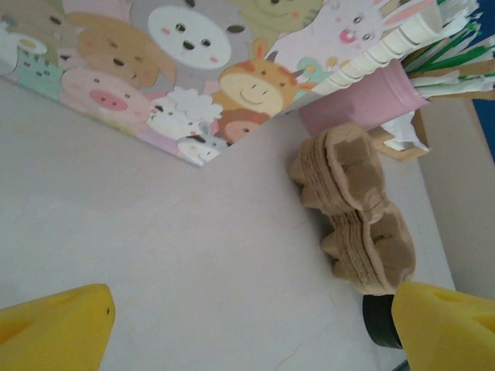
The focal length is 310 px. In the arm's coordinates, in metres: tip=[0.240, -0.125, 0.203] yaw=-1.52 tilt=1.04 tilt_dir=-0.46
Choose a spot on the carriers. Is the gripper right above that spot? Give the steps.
Carriers: at (356, 209)
Where the gripper would land: (95, 307)
Error right in the picture ≈ 0.239 m
Error up in the picture ≈ 0.103 m
Picture right, in the arm's axes = (cos(yaw), sin(yaw)) = (cos(-1.52), sin(-1.52)) = (0.051, -0.999)
Picture up, in the arm's axes = (-sin(yaw), cos(yaw)) = (0.999, 0.051)
Move = error right × picture right + error up × picture up = 0.239 × (0.051, -0.999) + 0.103 × (0.999, 0.051) = (0.115, -0.234) m
Target = tip + move = (0.240, -0.125) + (0.115, -0.234) = (0.355, -0.359) m
Length of the move = √(0.115² + (-0.234)²) = 0.261 m
Lined up (within 0.02 m)? 0.261 ≥ 0.02, so no
